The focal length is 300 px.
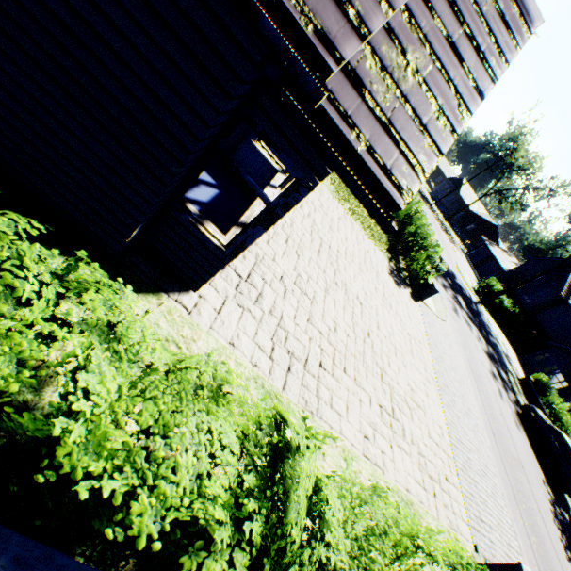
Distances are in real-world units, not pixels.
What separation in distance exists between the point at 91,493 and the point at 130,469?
0.22m

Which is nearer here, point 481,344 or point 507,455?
point 507,455

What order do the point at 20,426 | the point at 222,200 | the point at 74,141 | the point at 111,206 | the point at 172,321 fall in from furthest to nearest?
the point at 222,200, the point at 172,321, the point at 111,206, the point at 74,141, the point at 20,426

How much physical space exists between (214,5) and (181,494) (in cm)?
336

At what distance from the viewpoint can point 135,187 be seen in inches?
132

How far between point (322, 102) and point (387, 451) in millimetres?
6785

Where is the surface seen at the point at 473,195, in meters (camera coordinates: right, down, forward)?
(40.03, -19.08, 65.29)

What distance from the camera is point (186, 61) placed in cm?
258

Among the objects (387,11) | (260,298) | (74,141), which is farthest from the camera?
(260,298)

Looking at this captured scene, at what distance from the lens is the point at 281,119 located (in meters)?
3.17

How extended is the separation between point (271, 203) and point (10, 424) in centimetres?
305

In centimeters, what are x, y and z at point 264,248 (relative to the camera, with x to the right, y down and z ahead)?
(-50, -86, 705)

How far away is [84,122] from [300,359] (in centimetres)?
485

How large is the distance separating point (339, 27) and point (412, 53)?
1.16m

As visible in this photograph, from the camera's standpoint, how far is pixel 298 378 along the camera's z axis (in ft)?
18.5

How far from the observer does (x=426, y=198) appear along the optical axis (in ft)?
171

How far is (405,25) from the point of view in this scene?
2.93 m

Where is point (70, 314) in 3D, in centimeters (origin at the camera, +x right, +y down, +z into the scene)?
(-128, 17, 177)

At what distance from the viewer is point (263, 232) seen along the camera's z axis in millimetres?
3954

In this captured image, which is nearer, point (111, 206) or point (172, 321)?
point (111, 206)

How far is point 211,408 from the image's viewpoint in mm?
2198

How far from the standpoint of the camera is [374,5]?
236cm

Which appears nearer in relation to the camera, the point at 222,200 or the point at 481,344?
the point at 222,200
